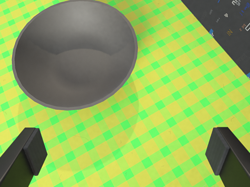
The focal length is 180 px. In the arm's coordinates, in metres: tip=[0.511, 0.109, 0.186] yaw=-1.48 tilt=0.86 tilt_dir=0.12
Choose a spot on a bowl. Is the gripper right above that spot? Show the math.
Bowl: pixel (74, 55)
Spot straight below the gripper: (129, 147)
Offset right in the picture ≈ -0.065 m
Offset up in the picture ≈ 0.107 m
Picture right, in the arm's axes = (cos(yaw), sin(yaw)) = (cos(-1.48), sin(-1.48)) = (0.091, -0.996)
Picture up, in the arm's axes = (-sin(yaw), cos(yaw)) = (0.996, 0.091)
Move = offset right × picture right + offset up × picture up = -0.065 × (0.091, -0.996) + 0.107 × (0.996, 0.091) = (0.101, 0.074) m
Goal = tip + move = (0.511, 0.109) + (0.101, 0.074) = (0.612, 0.183) m
Length of the move = √(0.101² + 0.074²) = 0.125 m
Lined up (within 0.02 m)? 0.125 ≥ 0.02, so no
